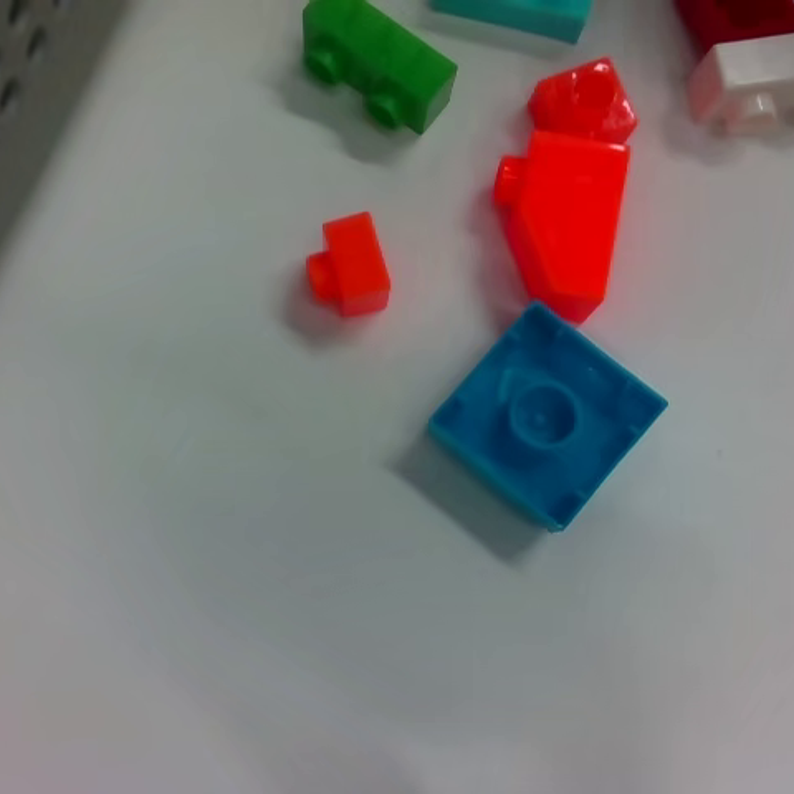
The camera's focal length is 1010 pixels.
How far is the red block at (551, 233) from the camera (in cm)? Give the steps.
Physical size ~ 3.2 cm
Opposite edges: (540, 299), (568, 136)
Size in the image = sqrt((568 - 540)**2 + (299 - 136)**2) = 165 px
Distance from the camera = focal length * physical size / size in the image = 1010 * 3.2 / 165 = 19.6 cm
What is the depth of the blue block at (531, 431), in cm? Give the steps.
Physical size ~ 3.2 cm
Opposite edges: (490, 482), (600, 350)
Size in the image = sqrt((600 - 490)**2 + (482 - 350)**2) = 172 px
Distance from the camera = focal length * physical size / size in the image = 1010 * 3.2 / 172 = 18.8 cm
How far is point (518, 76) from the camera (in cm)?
21.3
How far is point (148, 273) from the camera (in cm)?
20.7
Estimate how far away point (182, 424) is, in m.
0.201
